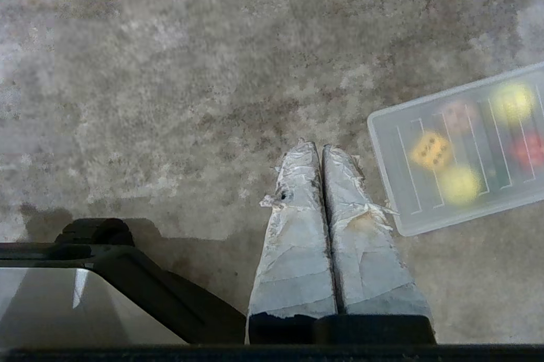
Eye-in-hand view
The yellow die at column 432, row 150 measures 2.0 inches across.
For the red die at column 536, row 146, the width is 1.7 inches.
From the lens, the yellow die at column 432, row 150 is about 19.7 inches away.
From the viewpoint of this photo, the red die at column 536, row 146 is 19.1 inches away.
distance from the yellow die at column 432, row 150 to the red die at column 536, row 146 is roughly 5.8 inches
